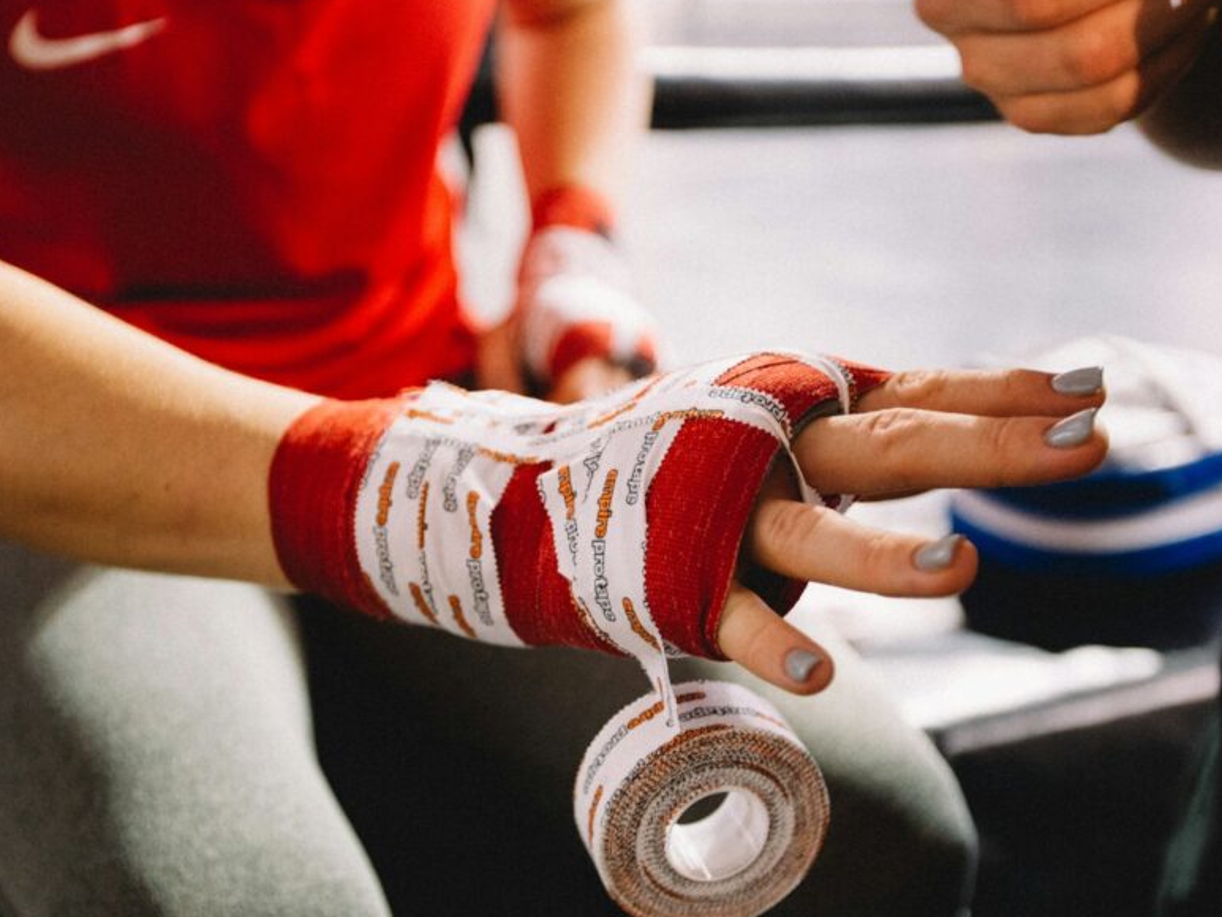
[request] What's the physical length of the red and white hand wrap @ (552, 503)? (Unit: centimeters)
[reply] Approximately 15.4 cm
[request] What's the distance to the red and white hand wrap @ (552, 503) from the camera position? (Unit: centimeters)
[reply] Approximately 46.5 cm
